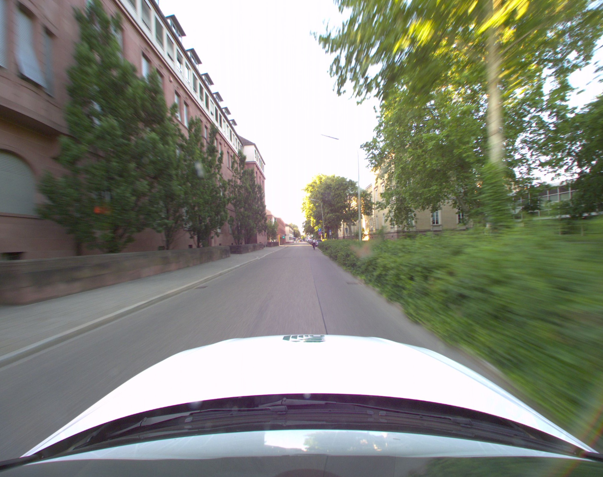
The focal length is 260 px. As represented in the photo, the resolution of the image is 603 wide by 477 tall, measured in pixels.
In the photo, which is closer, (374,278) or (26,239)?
(374,278)

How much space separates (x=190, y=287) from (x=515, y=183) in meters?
28.9

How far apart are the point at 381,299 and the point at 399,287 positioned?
754mm

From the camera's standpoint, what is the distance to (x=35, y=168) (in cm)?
954

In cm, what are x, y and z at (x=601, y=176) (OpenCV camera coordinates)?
(3179, -646, 2722)

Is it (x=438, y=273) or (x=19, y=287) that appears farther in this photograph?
(x=19, y=287)

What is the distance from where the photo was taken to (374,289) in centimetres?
760

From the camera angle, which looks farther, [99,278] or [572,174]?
[572,174]

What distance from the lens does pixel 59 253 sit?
1029 centimetres

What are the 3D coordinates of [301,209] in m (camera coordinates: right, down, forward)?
(0.09, -8.17, 73.15)

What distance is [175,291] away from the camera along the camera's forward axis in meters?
8.38

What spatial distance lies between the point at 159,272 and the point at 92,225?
3.50 m

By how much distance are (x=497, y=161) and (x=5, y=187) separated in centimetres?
1527

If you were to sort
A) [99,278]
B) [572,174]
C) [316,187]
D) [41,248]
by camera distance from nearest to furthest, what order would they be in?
[99,278]
[41,248]
[572,174]
[316,187]

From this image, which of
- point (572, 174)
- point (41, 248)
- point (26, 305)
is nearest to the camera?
point (26, 305)

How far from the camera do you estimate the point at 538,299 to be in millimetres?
3045

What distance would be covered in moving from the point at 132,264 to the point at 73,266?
2.67 m

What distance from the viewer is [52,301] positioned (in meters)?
6.75

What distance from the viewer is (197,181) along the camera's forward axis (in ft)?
48.1

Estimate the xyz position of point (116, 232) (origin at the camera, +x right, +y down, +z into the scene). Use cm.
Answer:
(-757, -24, 1044)

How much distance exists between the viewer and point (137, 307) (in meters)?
6.39

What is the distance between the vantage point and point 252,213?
35701mm

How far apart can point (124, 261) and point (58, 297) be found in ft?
9.56
